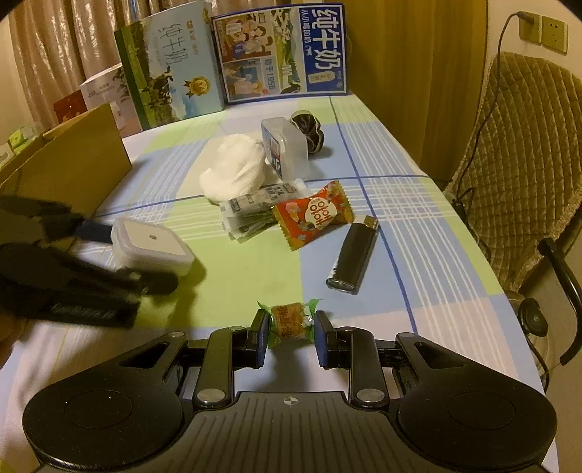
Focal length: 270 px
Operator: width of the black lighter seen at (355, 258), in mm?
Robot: Around 25 mm.
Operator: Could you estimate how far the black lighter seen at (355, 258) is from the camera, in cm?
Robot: Around 20.6 cm.
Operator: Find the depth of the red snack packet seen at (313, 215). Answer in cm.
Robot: Around 22.9 cm.
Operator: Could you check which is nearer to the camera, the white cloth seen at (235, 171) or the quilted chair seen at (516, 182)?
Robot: The white cloth.
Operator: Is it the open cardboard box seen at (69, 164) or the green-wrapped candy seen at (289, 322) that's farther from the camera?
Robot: The open cardboard box.
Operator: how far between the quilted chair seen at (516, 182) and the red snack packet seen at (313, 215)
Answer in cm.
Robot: Around 59.8 cm.
